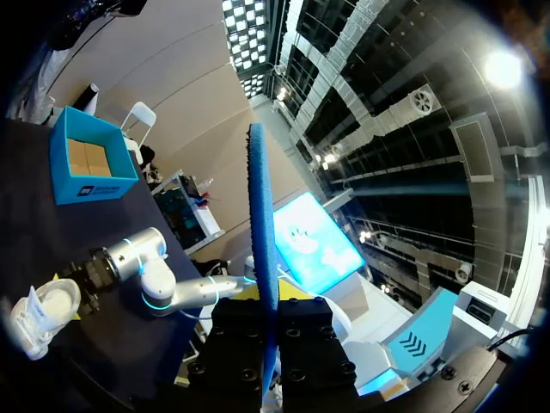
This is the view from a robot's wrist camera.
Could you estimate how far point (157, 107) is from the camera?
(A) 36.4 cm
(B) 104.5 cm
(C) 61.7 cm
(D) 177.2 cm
D

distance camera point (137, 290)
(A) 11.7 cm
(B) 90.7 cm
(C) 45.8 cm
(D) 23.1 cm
C

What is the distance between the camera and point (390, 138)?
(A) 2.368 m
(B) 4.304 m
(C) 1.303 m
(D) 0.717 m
B

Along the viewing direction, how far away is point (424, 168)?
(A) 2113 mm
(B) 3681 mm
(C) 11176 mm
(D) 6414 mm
B

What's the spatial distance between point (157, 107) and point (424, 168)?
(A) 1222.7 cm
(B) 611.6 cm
B

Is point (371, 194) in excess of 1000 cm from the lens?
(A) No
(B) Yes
A

